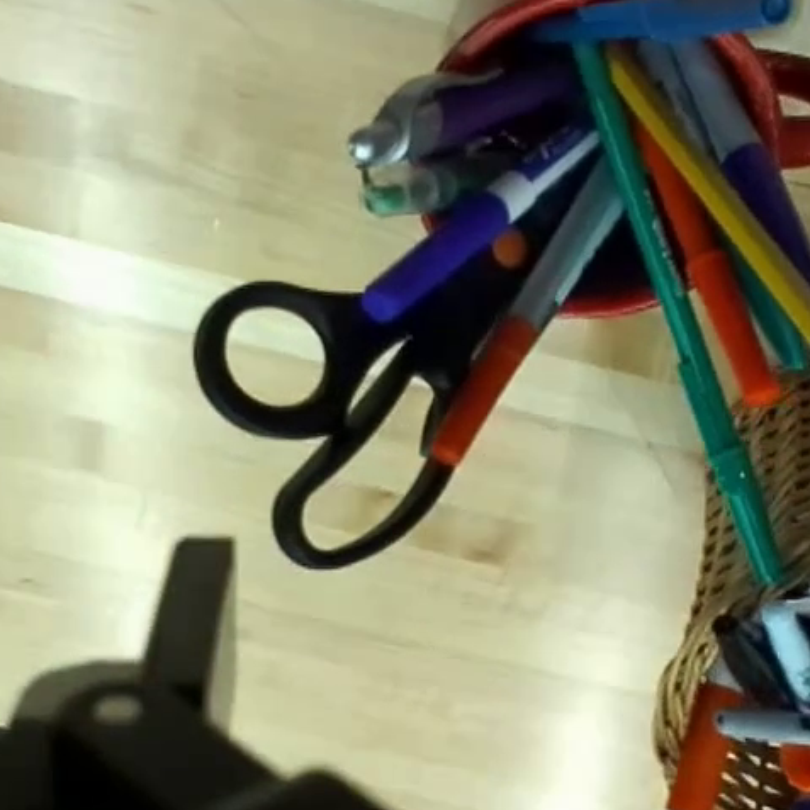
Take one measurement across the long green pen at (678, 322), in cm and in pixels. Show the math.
Physical span ≈ 15.0 cm
Opposite edges: (579, 44), (772, 585)
Span in pixels = √((772 − 579)² + (585 − 44)²) = 574 px
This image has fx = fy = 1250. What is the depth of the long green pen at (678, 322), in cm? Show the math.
Distance = focal length × physical span ÷ span in pixels = 1250 × 15.0 ÷ 574 = 32.7 cm
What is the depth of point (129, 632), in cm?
55.8
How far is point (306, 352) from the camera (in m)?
0.453
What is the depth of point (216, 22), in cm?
38.1
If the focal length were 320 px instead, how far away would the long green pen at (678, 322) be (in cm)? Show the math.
Distance = focal length × physical span ÷ span in pixels = 320 × 15.0 ÷ 574 = 8.4 cm
